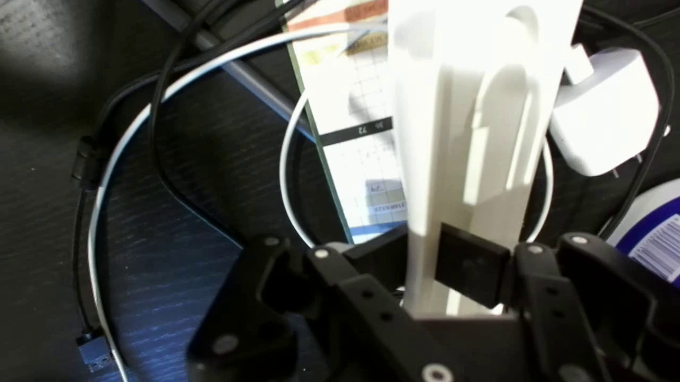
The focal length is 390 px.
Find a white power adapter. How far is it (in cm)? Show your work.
Location: (606, 111)
Endpoints: (590, 176), (621, 48)
Size in the image = √((621 - 590)² + (176 - 48)²) = 132 px
Real size ≈ 5.9 cm
Depth = focal length · real size / size in the image = 390 · 5.9 / 132 = 17.4 cm
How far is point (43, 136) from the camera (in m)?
0.191
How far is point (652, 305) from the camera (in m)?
0.098
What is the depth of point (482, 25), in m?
0.133
